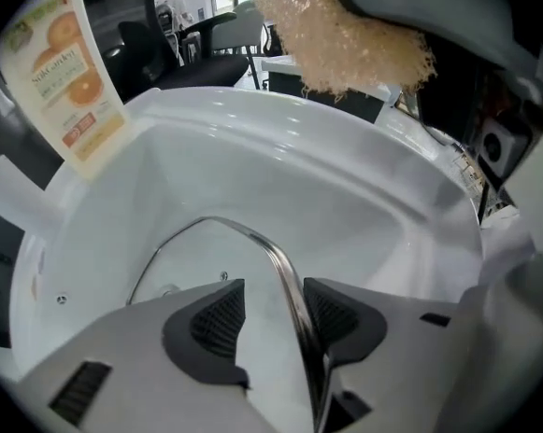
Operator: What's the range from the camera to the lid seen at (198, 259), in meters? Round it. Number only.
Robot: 0.21
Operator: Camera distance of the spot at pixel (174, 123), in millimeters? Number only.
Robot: 128
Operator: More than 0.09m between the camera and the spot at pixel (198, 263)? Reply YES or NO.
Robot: YES
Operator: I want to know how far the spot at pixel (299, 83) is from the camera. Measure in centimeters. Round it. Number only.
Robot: 33
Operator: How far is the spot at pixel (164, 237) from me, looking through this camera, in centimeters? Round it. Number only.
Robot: 21
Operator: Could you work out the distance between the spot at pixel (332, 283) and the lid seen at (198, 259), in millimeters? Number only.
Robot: 205
